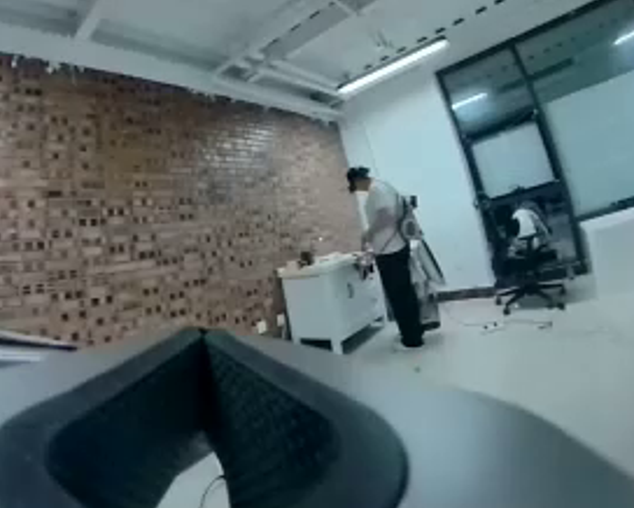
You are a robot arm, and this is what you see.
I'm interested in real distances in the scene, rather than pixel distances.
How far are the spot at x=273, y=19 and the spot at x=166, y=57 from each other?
0.94 metres.
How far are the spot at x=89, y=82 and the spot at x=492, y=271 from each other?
3.81 metres.
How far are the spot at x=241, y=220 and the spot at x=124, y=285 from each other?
1.10 metres.
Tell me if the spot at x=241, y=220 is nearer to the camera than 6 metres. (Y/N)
Y.
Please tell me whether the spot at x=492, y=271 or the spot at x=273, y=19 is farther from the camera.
The spot at x=492, y=271.
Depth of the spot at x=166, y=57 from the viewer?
2.35 metres.
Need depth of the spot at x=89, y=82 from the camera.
1.80 metres.
